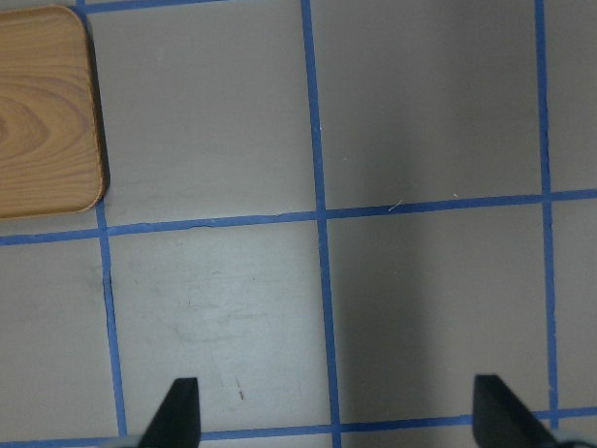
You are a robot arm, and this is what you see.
What's the z-distance of the spot at pixel (x=188, y=275) from the camera, in inches?
=> 19.5 in
i need the depth for the spot at pixel (x=297, y=63)
[inches]
=> 18.8 in
Let me know the depth of the spot at pixel (x=511, y=58). [inches]
=> 18.5 in
